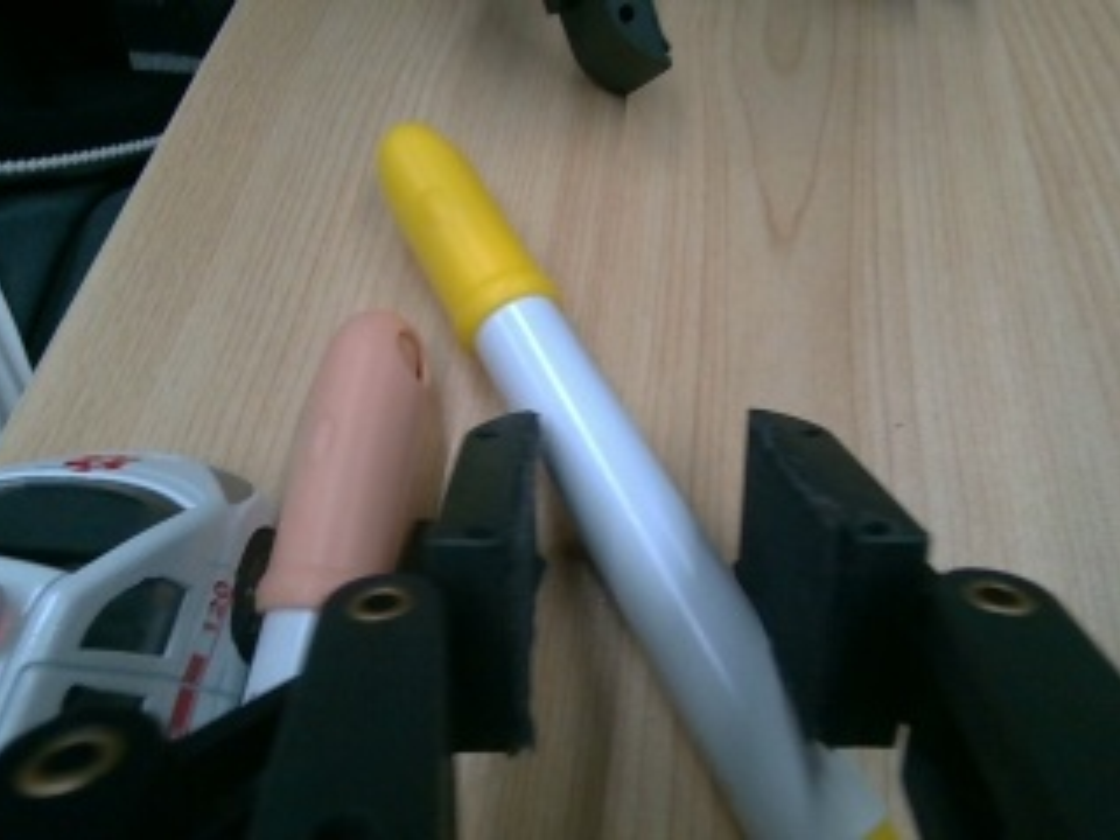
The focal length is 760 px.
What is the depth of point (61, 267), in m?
0.213
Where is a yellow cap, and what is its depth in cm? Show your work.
Pixel: (481, 271)
Endpoints: (413, 246), (492, 202)
Apparent span = sqrt((492 - 413)^2 + (246 - 202)^2) = 90 px
Actual span ≈ 1.4 cm
Distance from the camera = focal length * actual span / apparent span = 760 * 1.4 / 90 = 11.8 cm
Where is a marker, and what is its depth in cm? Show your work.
Pixel: (358, 456)
Endpoints: (284, 497), (406, 527)
Apparent span = sqrt((406 - 284)^2 + (527 - 497)^2) = 126 px
Actual span ≈ 1.7 cm
Distance from the camera = focal length * actual span / apparent span = 760 * 1.7 / 126 = 10.3 cm
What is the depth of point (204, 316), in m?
0.131
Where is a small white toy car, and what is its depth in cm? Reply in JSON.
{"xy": [33, 593], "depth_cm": 7.0}
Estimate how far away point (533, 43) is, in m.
0.165
